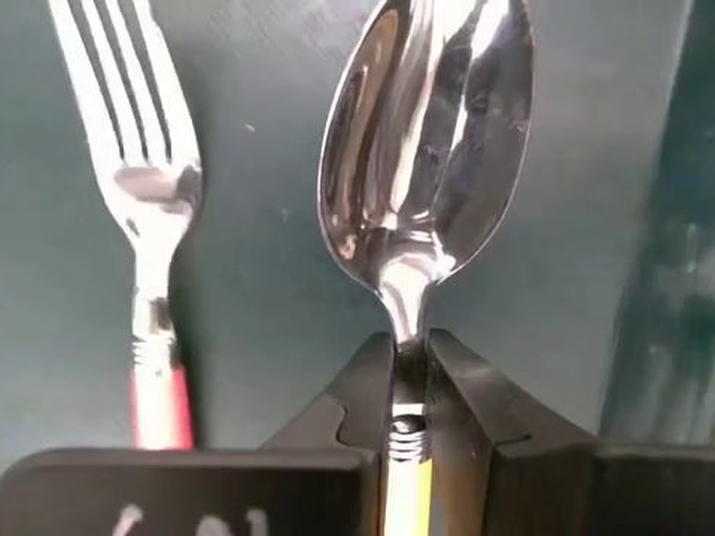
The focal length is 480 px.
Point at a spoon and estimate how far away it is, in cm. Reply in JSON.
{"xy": [431, 109], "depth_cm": 9.5}
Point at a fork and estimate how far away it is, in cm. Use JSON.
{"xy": [143, 149], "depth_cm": 12.6}
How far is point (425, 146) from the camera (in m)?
0.097
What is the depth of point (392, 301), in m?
0.105
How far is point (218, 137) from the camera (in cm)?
12.7
